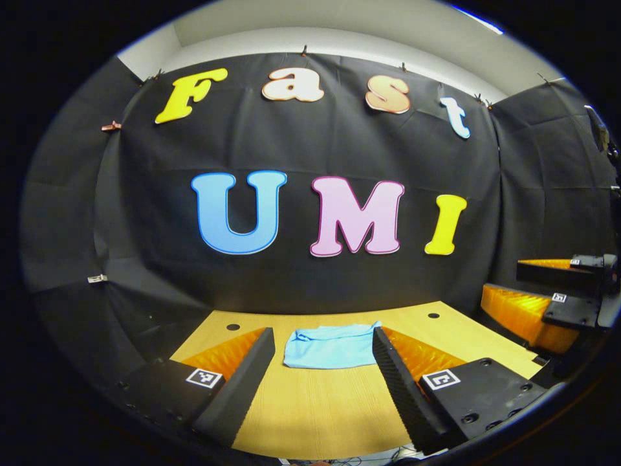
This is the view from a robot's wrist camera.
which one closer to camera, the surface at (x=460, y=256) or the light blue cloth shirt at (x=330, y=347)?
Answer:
light blue cloth shirt at (x=330, y=347)
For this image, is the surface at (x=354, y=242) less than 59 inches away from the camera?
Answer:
Yes
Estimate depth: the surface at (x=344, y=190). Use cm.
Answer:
68.7
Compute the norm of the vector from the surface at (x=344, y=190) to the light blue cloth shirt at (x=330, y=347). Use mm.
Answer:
594
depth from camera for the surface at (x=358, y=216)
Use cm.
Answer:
71.1
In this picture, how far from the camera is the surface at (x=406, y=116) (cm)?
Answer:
65.1
